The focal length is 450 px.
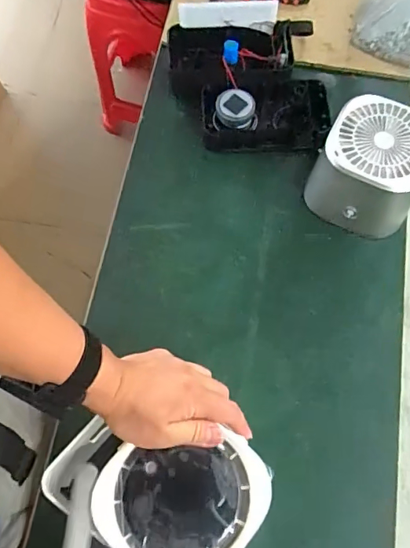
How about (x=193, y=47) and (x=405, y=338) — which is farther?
(x=193, y=47)

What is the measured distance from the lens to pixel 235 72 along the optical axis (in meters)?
0.655

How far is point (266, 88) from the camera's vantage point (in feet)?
2.121

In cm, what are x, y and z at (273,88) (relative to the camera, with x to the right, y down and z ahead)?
(9.7, -25.5, 64.5)

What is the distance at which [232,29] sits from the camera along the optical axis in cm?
67.4

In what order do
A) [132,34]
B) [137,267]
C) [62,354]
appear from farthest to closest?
[132,34] → [137,267] → [62,354]

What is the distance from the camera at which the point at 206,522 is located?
38.0 cm

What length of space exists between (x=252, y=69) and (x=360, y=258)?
30.0 centimetres

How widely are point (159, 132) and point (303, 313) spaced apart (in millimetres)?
335

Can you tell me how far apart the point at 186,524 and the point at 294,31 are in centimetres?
69.7

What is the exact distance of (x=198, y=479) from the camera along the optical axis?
1.298 feet

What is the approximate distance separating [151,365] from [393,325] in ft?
1.039

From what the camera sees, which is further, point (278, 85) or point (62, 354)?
point (278, 85)

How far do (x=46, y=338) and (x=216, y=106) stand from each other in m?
0.426

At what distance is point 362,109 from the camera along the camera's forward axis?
1.820ft

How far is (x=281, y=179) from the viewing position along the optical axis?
2.054ft

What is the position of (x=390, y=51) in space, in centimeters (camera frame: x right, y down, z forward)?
(28.3, -33.5, 69.9)

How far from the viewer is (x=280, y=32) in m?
0.668

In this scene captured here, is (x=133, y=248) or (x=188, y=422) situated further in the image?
(x=133, y=248)

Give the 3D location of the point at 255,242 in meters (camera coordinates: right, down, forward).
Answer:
(0.068, -0.041, 0.605)

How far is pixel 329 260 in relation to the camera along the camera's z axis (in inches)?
23.19

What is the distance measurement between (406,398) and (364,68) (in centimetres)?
49.8

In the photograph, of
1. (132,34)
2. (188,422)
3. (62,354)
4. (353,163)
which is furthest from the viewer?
(132,34)
